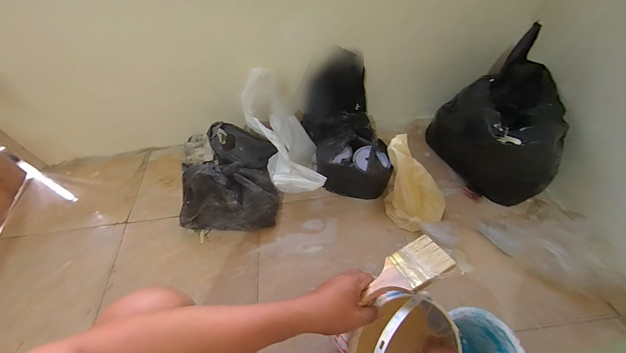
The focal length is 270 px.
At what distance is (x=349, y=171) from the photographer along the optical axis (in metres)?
0.789

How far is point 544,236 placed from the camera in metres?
0.647

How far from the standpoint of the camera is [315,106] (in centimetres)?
80.4

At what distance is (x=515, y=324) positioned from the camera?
1.915 feet

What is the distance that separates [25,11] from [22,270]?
0.689m

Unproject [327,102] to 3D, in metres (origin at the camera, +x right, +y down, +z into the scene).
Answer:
(0.045, -0.220, 0.800)

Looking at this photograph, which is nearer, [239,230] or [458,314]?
[458,314]

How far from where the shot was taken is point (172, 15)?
0.721 meters

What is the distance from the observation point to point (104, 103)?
0.900m

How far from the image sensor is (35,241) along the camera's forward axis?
80.4 centimetres

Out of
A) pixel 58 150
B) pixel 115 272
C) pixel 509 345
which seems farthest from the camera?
pixel 58 150

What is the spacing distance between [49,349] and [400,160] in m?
0.628

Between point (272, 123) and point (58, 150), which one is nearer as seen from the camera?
point (272, 123)

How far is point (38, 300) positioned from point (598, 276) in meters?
1.354

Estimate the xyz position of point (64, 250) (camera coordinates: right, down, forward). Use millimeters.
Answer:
(-724, 217, 780)

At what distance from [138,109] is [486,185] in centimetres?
115.0

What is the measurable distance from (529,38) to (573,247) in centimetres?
49.1

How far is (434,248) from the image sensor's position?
1.317ft

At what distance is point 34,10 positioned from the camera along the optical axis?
0.673 m

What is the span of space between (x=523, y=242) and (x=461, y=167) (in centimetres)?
26.1

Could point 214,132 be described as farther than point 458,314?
Yes

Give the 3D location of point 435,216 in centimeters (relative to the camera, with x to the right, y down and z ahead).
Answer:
(33.8, 11.1, 73.7)

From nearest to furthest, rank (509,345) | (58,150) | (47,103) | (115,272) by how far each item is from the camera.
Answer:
1. (509,345)
2. (115,272)
3. (47,103)
4. (58,150)
